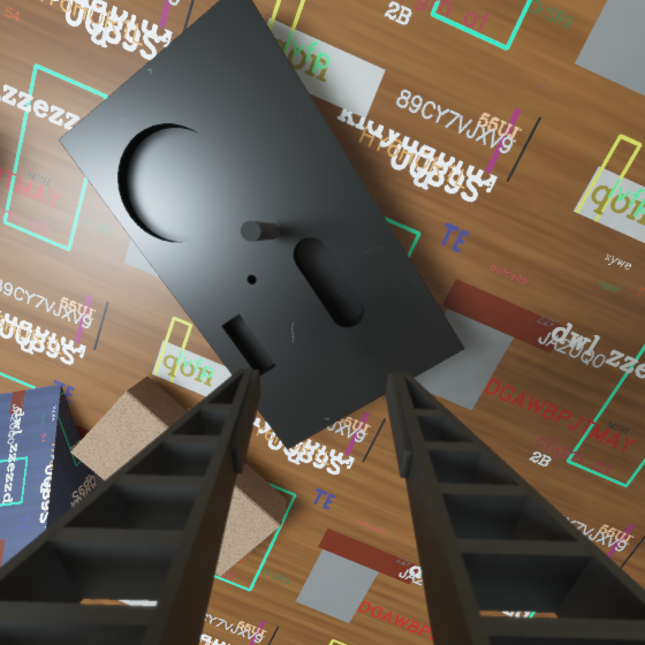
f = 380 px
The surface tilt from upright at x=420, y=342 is 90°.
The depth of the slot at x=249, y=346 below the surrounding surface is 10 mm.
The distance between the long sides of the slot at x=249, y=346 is 11 mm.
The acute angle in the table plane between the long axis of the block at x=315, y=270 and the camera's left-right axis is 56°.
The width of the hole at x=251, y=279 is 5 mm.
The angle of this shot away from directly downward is 14°.
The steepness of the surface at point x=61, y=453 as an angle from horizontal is 90°.
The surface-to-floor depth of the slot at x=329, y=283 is 15 mm.
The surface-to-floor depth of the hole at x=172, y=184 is 8 mm.
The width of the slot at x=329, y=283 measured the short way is 16 mm.
